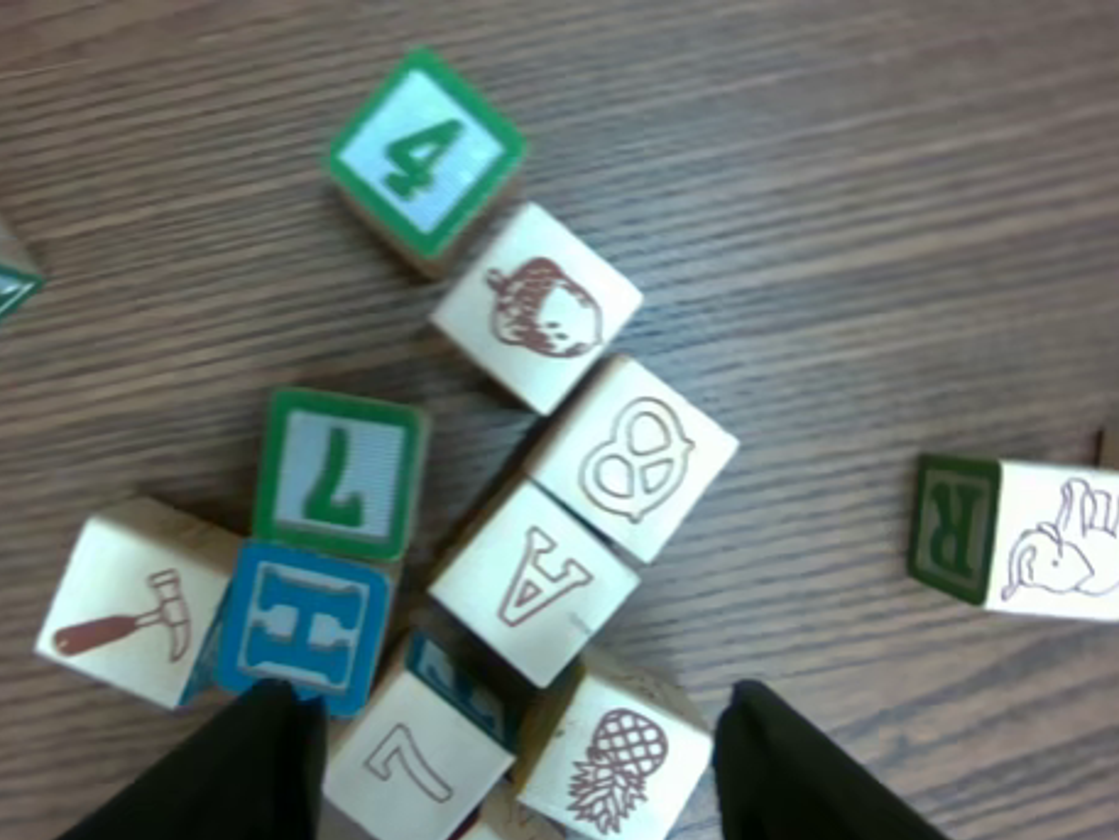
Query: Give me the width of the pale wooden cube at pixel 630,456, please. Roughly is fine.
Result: Maybe 30 mm.
